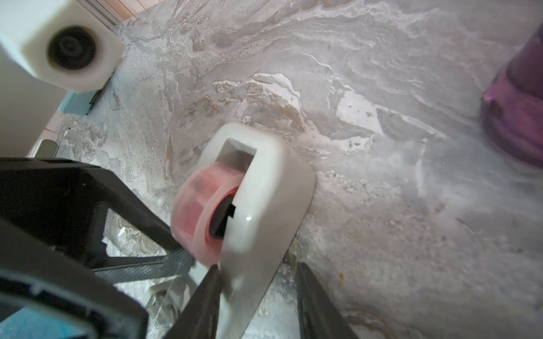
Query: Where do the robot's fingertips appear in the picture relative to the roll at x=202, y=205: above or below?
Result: below
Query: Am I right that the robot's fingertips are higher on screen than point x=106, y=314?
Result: yes
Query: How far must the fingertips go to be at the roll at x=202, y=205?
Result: 4.5 centimetres
